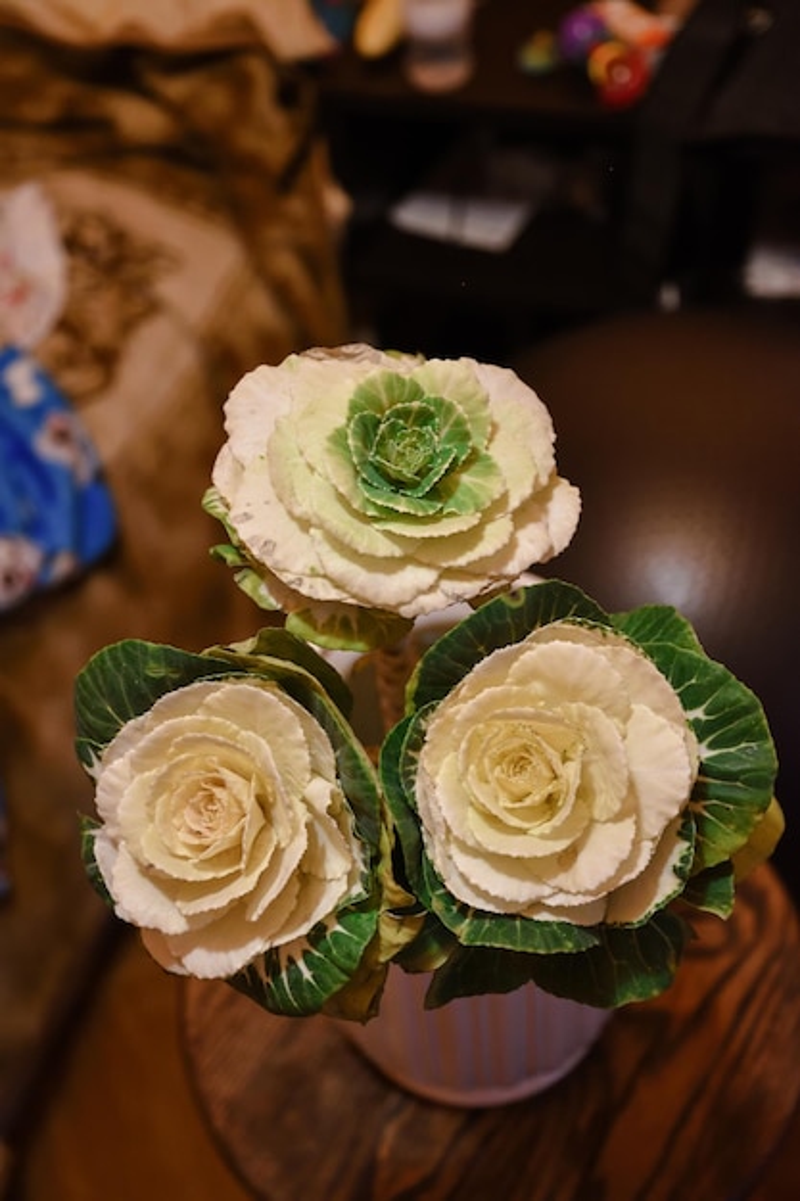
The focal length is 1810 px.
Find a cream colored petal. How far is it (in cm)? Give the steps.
Position in the image: (651, 881)
Edges: (620, 921), (680, 820)
Apparent span = sqrt((680 - 620)^2 + (921 - 820)^2) = 117 px
Real span: about 3.8 cm
Distance from the camera = focal length * real span / apparent span = 1810 * 3.8 / 117 = 58.8 cm
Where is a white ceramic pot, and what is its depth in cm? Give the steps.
Position in the image: (476, 1042)
Edges: (352, 1040), (593, 1042)
Apparent span = sqrt((593 - 352)^2 + (1042 - 1040)^2) = 241 px
Real span: about 10.1 cm
Distance from the camera = focal length * real span / apparent span = 1810 * 10.1 / 241 = 75.9 cm
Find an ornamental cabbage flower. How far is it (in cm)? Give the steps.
Position in the image: (572, 793)
Edges: (522, 981), (618, 616)
Apparent span = sqrt((618 - 522)^2 + (981 - 616)^2) = 377 px
Real span: about 11.9 cm
Distance from the camera = focal length * real span / apparent span = 1810 * 11.9 / 377 = 57.1 cm
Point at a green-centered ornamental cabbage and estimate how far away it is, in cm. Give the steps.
Position in the image: (386, 488)
Edges: (206, 503), (570, 484)
Apparent span = sqrt((570 - 206)^2 + (503 - 484)^2) = 364 px
Real span: about 11.5 cm
Distance from the camera = focal length * real span / apparent span = 1810 * 11.5 / 364 = 57.2 cm
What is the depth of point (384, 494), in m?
0.56
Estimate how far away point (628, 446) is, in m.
0.96
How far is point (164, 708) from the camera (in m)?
0.58
